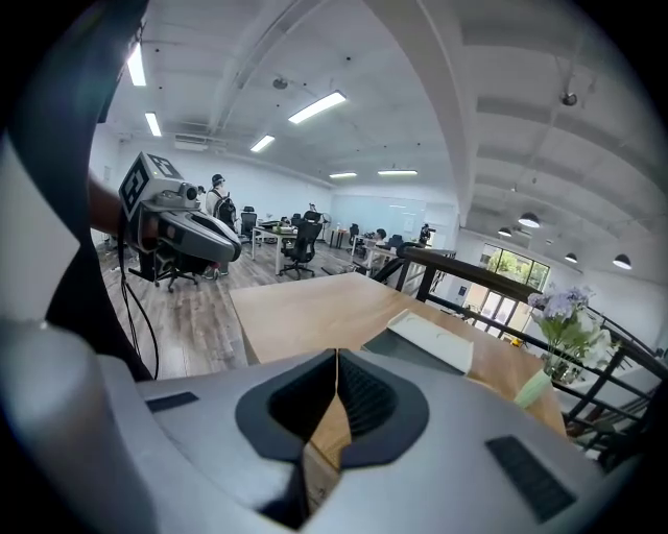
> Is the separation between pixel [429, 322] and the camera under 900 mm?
yes
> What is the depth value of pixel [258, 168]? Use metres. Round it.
4.37
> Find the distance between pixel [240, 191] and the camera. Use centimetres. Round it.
427
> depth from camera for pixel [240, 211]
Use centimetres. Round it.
446
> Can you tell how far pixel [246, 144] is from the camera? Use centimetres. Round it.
363
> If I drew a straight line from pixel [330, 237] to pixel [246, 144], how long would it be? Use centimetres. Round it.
439
